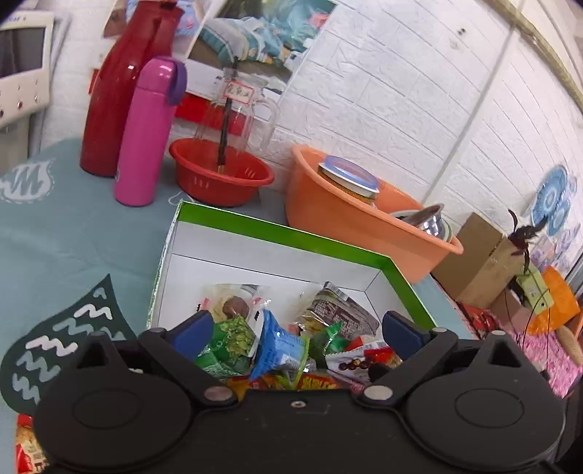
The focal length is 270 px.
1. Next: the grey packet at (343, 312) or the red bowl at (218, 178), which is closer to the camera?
grey packet
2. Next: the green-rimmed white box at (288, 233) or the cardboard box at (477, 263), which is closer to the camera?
green-rimmed white box
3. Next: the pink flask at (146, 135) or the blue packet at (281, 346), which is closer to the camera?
blue packet
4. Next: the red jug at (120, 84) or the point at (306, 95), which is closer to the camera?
red jug at (120, 84)
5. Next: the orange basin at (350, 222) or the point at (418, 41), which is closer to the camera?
orange basin at (350, 222)
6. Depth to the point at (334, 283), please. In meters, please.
0.357
